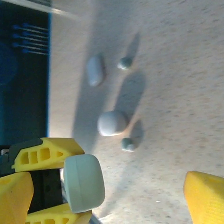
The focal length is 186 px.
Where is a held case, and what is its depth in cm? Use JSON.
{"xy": [83, 182], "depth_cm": 12.0}
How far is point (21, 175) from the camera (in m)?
0.085
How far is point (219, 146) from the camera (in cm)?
17.8
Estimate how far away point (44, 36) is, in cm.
82.6
